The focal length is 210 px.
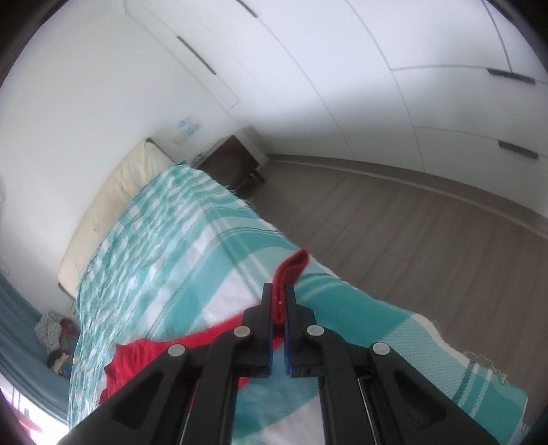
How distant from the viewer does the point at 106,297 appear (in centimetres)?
94.3

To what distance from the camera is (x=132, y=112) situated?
48.93 inches

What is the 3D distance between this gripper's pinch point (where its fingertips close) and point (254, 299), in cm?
9.8

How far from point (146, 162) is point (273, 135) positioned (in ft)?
3.318

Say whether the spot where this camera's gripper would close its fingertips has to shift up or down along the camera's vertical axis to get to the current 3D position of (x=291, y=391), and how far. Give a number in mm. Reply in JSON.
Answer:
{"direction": "down", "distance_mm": 101}

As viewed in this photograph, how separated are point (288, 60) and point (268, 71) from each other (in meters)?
0.195

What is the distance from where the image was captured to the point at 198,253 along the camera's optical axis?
36.8 cm

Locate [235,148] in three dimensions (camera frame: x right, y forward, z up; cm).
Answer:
(-31.6, 147.8, 65.4)

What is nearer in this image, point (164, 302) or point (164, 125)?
point (164, 302)

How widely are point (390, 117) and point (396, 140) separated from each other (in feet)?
0.357

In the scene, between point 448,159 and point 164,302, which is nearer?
point 164,302

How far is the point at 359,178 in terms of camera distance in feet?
3.431

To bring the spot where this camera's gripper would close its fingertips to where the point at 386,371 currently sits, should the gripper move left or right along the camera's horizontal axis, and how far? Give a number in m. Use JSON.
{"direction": "right", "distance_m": 0.034}

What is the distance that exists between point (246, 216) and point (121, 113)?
70.49 inches

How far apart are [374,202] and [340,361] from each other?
951 mm

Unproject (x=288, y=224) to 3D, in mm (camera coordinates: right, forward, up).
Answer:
(66, 1169, 60)

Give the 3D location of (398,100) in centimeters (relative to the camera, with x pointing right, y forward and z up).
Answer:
(41.5, 52.1, 46.2)

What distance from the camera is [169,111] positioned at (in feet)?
4.624

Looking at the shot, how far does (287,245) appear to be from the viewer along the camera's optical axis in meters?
0.274

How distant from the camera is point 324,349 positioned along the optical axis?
0.210ft

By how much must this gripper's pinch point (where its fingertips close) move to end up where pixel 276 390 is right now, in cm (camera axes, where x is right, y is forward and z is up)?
(-0.1, 2.8, -10.7)

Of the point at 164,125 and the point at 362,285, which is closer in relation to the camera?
the point at 362,285

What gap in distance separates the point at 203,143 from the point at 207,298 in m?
1.743

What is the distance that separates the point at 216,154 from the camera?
1.419m

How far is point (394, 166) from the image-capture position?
818 millimetres

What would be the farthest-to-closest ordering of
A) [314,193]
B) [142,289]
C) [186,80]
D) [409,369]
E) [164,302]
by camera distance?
[186,80] → [314,193] → [142,289] → [164,302] → [409,369]

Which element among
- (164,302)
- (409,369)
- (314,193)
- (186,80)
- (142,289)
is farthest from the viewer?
(186,80)
